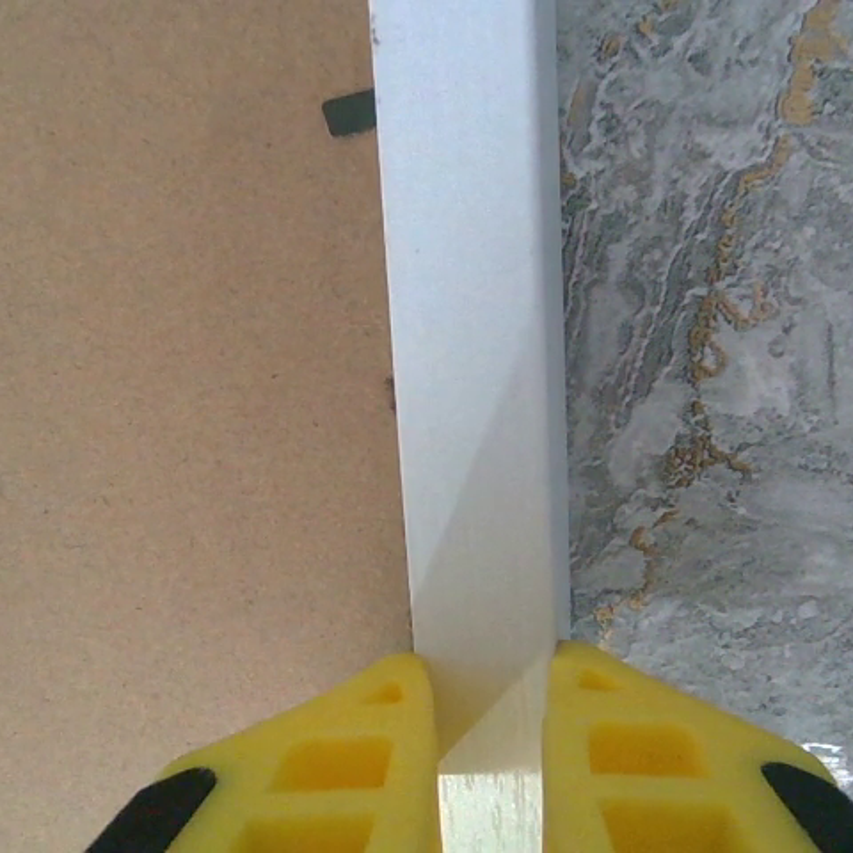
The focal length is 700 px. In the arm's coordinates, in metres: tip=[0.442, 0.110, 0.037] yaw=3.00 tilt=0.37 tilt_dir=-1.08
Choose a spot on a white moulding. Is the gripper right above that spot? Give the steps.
White moulding: at (462, 70)
Going straight down, the gripper lands at: (486, 690)
Error right in the image ≈ -0.001 m
Error up in the image ≈ 0.078 m
Image right, in the arm's axes = (cos(yaw), sin(yaw)) = (cos(3.00), sin(3.00)) = (-0.990, 0.141)
Image up, in the arm's axes = (-sin(yaw), cos(yaw)) = (-0.141, -0.990)
Move = error right × image right + error up × image up = -0.001 × (-0.990, 0.141) + 0.078 × (-0.141, -0.990) = (-0.010, -0.077) m
New position = tip + move = (0.442, 0.110) + (-0.010, -0.077) = (0.432, 0.033) m
Distance to move = √((-0.010)² + (-0.077)²) = 0.078 m
Lined up (within 0.02 m)? 0.078 ≥ 0.02, so no
